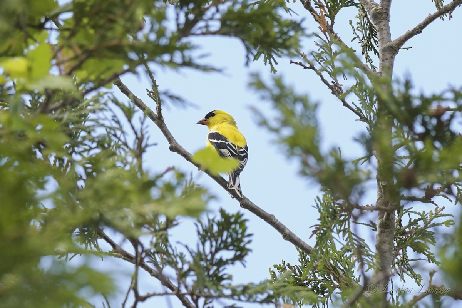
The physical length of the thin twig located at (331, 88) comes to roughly 143mm.
